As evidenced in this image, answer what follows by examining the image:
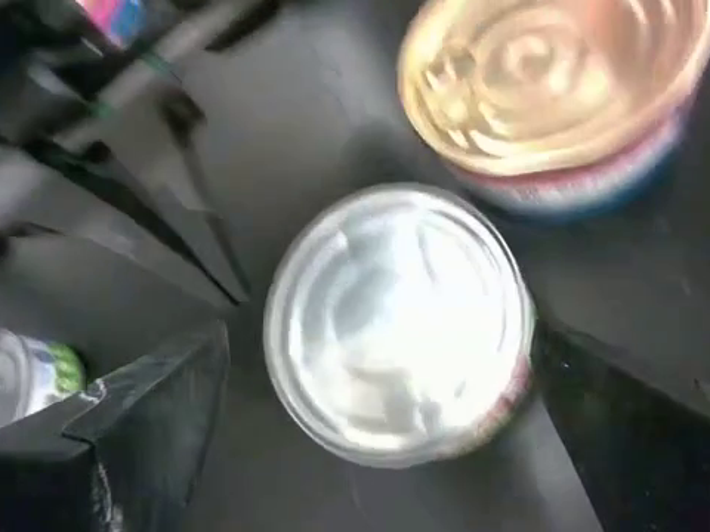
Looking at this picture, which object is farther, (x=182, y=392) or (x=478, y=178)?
(x=478, y=178)

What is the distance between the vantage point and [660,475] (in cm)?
7.2

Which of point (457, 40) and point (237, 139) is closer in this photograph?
point (457, 40)

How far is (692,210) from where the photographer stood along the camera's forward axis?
0.498ft

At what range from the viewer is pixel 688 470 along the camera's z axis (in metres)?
0.07

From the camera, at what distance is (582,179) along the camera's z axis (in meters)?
0.14

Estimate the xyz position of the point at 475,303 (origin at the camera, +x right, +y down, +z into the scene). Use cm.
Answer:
(3.6, 1.1, 14.4)

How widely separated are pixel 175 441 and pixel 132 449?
1.4 cm

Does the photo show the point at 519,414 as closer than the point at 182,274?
Yes

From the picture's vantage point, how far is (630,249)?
0.513 feet

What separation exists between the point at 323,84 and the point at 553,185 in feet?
0.51

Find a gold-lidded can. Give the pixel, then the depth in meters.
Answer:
(555,89), 0.139 meters

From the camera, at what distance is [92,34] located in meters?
0.16

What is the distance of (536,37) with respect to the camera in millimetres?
146

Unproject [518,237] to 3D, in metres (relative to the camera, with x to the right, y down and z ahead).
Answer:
(0.059, -0.010, 0.175)

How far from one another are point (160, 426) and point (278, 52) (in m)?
0.26

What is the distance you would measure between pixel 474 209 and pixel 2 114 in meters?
0.16

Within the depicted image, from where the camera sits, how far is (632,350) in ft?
0.48
